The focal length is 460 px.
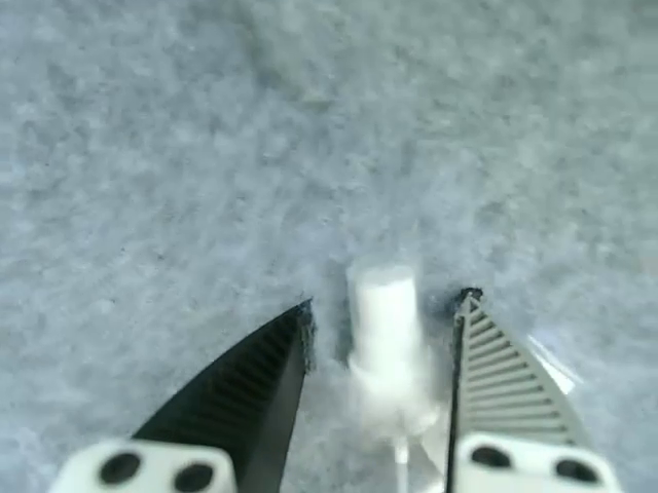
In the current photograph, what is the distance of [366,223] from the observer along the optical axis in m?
0.115

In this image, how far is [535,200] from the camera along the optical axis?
111mm

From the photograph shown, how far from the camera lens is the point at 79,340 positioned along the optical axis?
5.06 inches

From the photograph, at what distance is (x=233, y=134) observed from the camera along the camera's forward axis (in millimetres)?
110

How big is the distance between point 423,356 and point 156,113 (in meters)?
0.087

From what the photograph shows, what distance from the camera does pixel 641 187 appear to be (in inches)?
4.29

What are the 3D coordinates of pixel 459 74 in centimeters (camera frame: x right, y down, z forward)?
(2.9, -3.8, 10.3)

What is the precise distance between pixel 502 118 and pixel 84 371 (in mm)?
129

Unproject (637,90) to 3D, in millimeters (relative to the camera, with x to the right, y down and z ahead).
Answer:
(69, -34, 103)

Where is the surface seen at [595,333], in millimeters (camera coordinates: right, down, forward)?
(69, 23, 121)

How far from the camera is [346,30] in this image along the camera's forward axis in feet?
0.334

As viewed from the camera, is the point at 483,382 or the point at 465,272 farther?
the point at 465,272

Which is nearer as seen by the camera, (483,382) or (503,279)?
(483,382)

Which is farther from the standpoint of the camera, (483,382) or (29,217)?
(29,217)

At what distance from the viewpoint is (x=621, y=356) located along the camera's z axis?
0.122 m

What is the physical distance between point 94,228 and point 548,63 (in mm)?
115

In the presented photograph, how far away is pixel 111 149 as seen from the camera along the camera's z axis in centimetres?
11.2

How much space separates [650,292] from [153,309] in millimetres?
128

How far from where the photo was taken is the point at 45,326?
0.128 m

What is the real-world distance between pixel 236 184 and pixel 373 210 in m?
0.034
